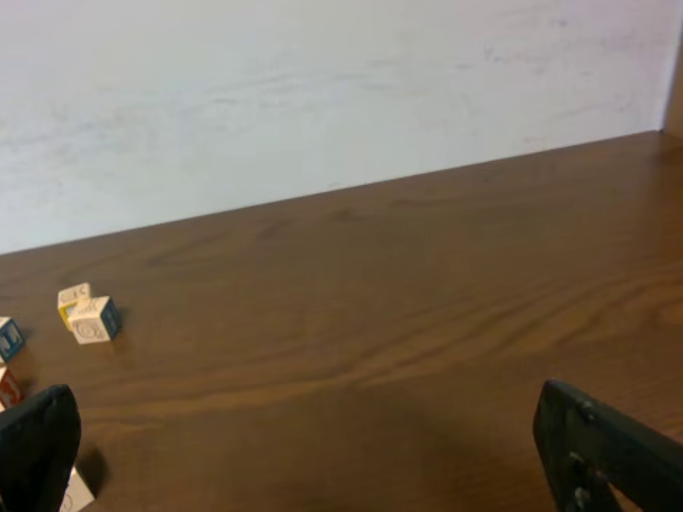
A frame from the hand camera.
| tool tip to the cube near [94, 319] | 0.34 m |
